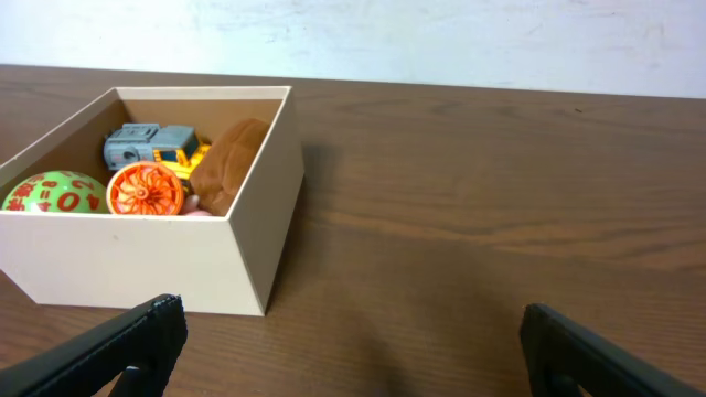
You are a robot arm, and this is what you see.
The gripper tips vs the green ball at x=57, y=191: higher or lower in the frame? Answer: The gripper tips are lower in the frame.
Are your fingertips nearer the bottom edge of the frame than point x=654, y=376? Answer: No.
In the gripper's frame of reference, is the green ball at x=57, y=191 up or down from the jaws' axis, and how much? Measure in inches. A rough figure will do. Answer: The up/down offset of the green ball at x=57, y=191 from the tool axis, in the gripper's frame, is 1 in down.
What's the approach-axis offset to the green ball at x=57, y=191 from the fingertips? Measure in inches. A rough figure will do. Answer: The green ball at x=57, y=191 lies ahead of the gripper tips, along the gripper axis, by 6 in.
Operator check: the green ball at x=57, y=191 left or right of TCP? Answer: Horizontally, the green ball at x=57, y=191 is offset from the gripper to the left.
